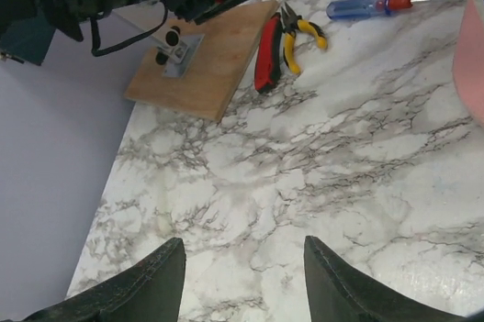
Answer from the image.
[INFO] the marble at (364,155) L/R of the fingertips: Right
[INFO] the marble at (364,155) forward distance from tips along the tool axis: 7.7 inches
